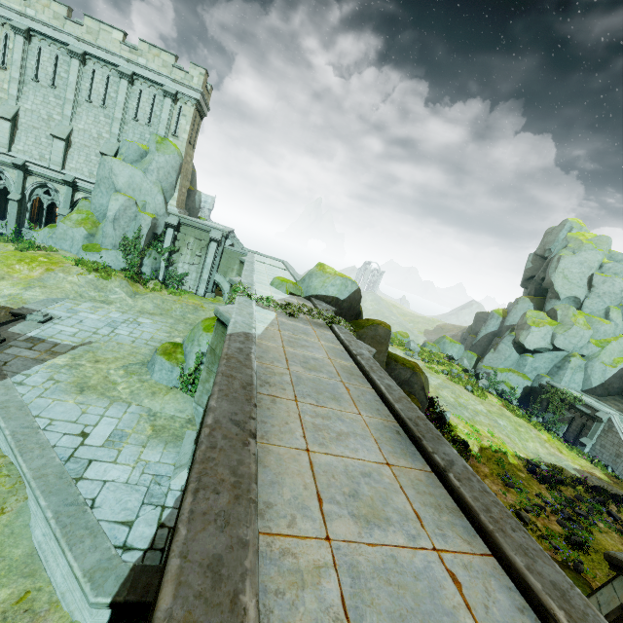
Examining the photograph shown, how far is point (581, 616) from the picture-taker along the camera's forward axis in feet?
9.78

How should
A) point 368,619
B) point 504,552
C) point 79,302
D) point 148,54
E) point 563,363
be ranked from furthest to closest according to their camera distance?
point 563,363 → point 148,54 → point 79,302 → point 504,552 → point 368,619

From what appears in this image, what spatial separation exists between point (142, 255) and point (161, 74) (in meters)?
13.4

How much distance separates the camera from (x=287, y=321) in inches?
417

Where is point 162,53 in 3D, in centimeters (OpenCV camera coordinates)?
(-1094, -1891, 2280)

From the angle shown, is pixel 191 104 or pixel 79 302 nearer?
pixel 79 302

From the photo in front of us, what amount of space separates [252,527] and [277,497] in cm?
72

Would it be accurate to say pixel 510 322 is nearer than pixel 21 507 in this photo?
No

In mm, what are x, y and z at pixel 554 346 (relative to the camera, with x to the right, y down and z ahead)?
(24158, 3437, 30984)

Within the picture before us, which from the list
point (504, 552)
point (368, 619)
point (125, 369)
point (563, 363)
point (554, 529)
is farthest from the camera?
point (563, 363)

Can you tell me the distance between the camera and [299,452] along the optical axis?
429cm

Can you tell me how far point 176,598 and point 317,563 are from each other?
1.31 meters

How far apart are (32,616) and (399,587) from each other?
25.5ft

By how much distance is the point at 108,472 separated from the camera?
332 inches

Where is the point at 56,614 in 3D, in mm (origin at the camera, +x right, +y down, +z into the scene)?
(-5060, 6027, 6191)

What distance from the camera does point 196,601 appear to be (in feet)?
6.87

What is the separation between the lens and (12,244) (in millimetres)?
21406

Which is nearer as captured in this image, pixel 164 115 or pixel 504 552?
pixel 504 552

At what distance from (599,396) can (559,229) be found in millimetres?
22394

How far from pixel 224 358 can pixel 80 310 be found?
1611 centimetres

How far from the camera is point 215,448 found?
350 centimetres

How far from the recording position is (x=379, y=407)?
6.50 metres

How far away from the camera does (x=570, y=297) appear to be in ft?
108
